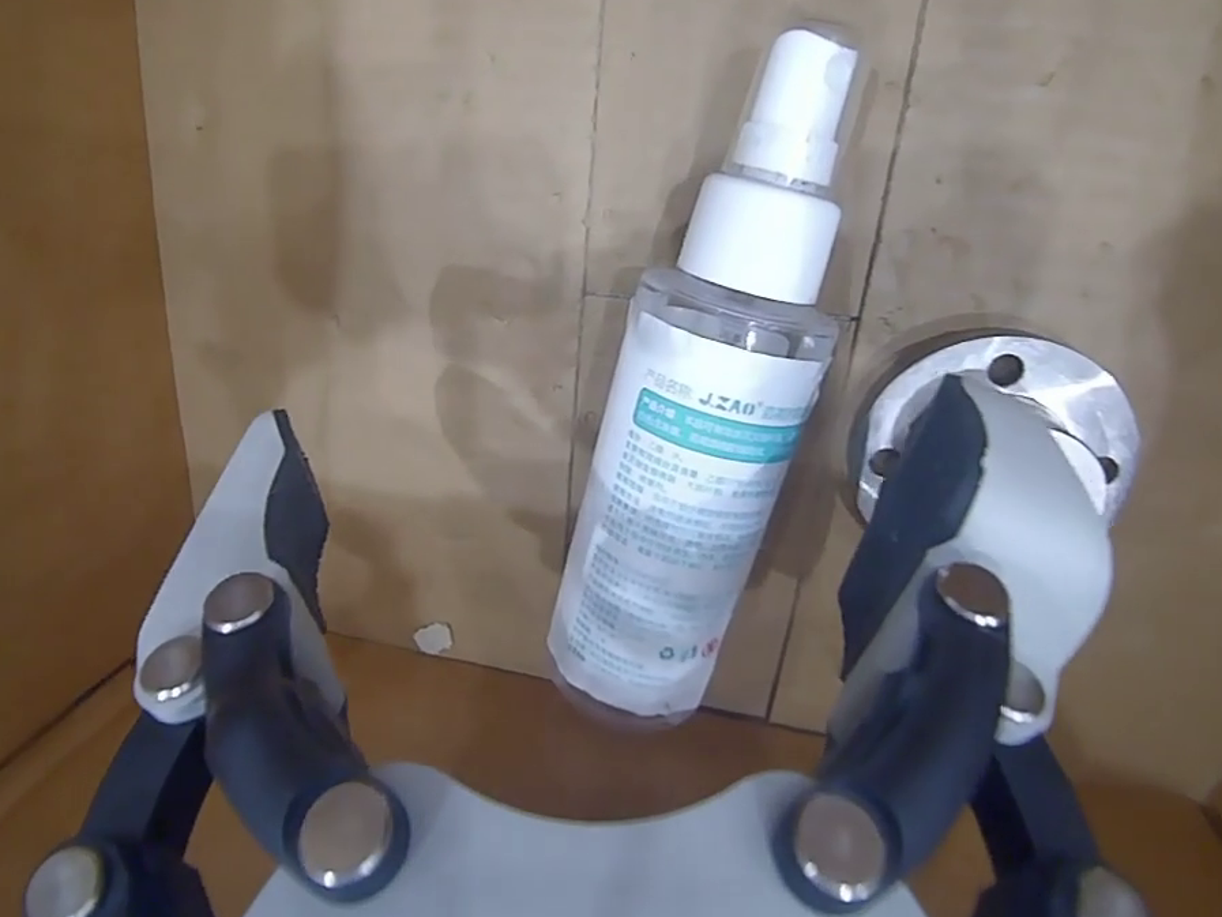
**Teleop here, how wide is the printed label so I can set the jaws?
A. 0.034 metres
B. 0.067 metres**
A. 0.034 metres

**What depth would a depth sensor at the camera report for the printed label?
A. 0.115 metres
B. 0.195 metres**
A. 0.115 metres

